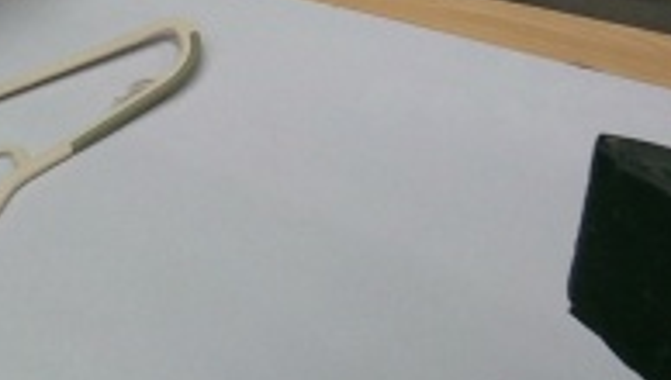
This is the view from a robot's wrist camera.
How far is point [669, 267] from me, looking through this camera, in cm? 9.1 centimetres.
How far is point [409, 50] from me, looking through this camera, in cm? 45.3 centimetres.
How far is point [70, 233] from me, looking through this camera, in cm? 33.0 centimetres.
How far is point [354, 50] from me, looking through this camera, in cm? 45.2 centimetres.
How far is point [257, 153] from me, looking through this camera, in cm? 37.7 centimetres.
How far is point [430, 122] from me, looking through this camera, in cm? 39.9 centimetres.
